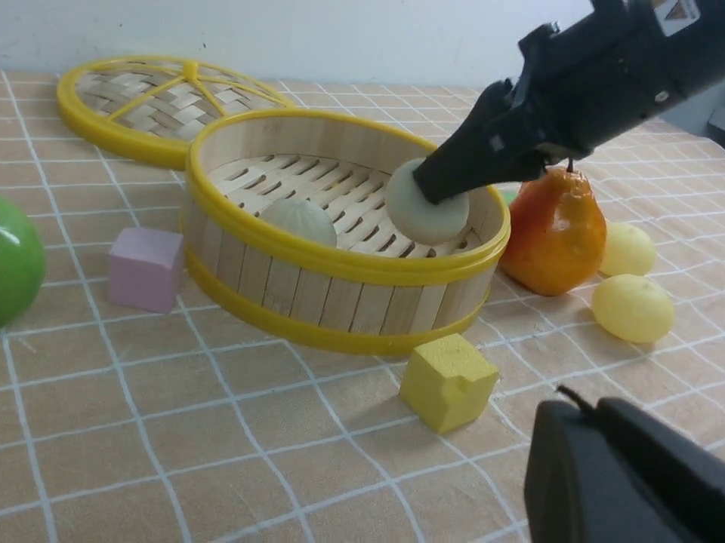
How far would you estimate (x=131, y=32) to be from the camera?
26.72 inches

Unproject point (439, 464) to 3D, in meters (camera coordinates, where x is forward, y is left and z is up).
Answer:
(0.339, -0.038, -0.096)

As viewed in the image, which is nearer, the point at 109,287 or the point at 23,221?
the point at 23,221

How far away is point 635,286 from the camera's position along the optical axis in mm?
473

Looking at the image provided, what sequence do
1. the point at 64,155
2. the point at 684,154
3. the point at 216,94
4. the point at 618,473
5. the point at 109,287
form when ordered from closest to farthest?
the point at 618,473, the point at 109,287, the point at 64,155, the point at 216,94, the point at 684,154

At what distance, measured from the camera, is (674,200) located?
741mm

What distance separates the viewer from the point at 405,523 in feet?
1.00

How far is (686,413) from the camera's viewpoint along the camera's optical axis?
16.72 inches

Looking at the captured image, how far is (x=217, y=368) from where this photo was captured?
359 mm

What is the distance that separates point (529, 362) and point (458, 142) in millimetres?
147

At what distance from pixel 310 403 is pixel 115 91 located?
1.225 feet

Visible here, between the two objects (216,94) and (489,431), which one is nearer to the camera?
(489,431)

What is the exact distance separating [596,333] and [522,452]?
0.15m

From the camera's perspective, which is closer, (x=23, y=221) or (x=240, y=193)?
(x=23, y=221)

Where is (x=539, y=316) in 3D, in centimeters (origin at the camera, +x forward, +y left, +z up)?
(47.7, -12.1, -3.1)

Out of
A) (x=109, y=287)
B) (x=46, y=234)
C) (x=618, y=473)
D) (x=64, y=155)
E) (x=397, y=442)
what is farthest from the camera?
(x=64, y=155)

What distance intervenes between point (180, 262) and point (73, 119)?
0.776 ft

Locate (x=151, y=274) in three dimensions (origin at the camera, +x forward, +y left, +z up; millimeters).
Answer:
(373, 117, -2)

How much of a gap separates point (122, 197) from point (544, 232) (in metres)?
0.30

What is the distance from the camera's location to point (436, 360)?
358 millimetres

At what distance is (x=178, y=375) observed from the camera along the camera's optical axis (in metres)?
0.35

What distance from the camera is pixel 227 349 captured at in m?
0.37

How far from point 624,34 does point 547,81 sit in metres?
0.04
